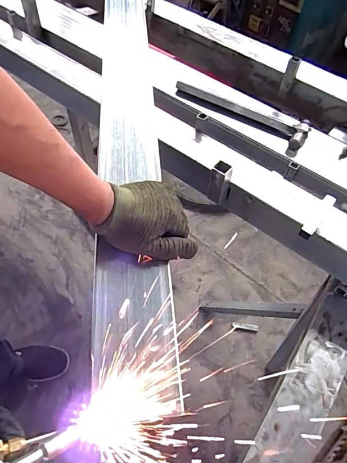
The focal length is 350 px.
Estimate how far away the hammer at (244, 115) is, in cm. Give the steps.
Edges: (178, 81), (304, 144)
Real size parallel to the image plane ≈ 34.9 cm
Size in pixels = √((304 − 178)² + (144 − 81)²) = 141 px
Depth = focal length × real size ÷ size in pixels = 350 × 34.9 ÷ 141 = 86.6 cm
